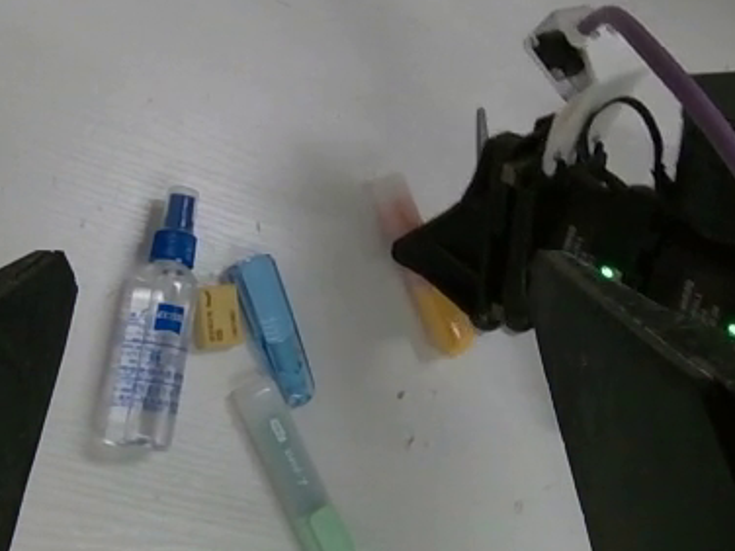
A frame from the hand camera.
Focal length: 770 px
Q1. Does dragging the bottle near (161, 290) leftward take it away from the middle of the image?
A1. yes

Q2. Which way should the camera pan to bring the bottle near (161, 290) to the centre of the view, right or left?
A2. left

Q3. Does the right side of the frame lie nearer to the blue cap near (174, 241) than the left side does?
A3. no

